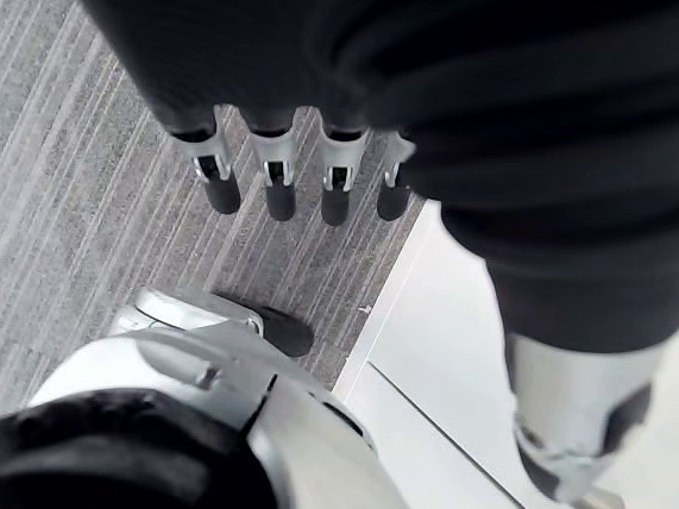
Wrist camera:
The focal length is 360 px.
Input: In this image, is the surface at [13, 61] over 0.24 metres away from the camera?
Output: Yes
